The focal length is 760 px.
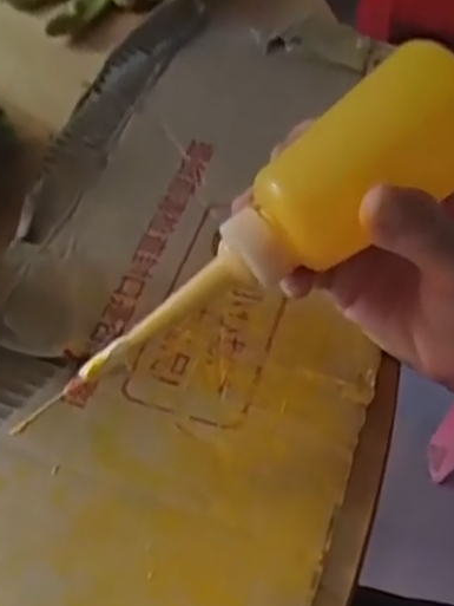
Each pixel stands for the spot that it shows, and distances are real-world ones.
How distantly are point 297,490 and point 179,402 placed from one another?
0.207 ft

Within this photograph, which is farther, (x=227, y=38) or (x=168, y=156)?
(x=227, y=38)

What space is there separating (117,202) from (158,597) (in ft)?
0.666

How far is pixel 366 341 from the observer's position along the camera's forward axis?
341 mm

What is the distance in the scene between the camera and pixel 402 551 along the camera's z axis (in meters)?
1.112

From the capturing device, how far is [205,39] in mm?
512

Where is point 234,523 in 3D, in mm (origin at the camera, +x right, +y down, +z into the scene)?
(3, 87, 298)

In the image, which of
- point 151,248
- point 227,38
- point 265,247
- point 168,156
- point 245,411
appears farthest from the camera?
point 227,38

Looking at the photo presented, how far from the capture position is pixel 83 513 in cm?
29.7

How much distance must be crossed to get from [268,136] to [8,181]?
0.718 ft

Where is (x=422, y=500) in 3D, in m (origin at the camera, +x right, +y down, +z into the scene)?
(0.281, 0.283, 1.083)

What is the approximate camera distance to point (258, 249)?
0.279 m

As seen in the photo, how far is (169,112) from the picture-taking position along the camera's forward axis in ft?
1.884

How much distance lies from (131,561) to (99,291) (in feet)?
0.422

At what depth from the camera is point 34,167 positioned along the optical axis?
0.403 metres

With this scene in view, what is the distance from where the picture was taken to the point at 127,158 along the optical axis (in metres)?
0.413

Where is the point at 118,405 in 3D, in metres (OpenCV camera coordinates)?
(-0.046, 0.044, 0.326)

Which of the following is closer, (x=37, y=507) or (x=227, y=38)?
(x=37, y=507)

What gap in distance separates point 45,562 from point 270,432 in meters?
0.103

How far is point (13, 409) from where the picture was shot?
324 millimetres

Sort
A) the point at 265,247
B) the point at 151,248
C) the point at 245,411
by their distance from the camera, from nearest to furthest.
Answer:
the point at 265,247, the point at 245,411, the point at 151,248

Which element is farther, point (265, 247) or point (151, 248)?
point (151, 248)

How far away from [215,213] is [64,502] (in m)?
0.168
